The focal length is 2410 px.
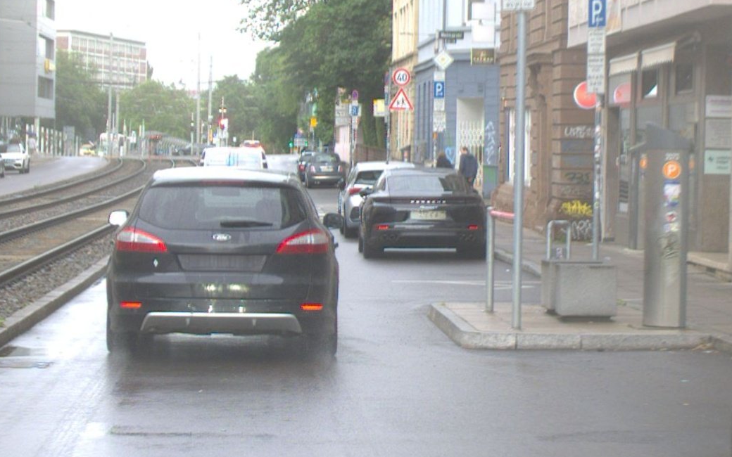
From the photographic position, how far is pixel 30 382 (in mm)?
16708

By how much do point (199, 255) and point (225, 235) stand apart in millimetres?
252

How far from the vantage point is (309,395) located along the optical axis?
1635 centimetres

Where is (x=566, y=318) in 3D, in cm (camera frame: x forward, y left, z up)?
(2285, -190, -84)

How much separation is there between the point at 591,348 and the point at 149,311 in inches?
164

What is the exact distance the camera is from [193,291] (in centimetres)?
1755

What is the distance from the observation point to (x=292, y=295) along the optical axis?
57.8 feet

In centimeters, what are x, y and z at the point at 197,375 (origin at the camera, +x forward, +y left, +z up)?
(1762, 124, -107)

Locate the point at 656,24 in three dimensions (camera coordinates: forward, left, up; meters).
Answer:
(36.60, -4.39, 3.07)

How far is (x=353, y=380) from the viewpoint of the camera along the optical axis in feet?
57.8

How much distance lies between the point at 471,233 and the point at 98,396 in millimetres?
21895

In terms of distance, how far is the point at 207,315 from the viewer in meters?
17.5

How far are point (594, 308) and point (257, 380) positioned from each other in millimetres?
5201

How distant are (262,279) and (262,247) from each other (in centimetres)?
24

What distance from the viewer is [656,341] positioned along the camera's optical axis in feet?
65.4

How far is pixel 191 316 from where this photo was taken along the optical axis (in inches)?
691

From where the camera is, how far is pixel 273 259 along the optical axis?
57.7 feet

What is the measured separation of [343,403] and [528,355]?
181 inches
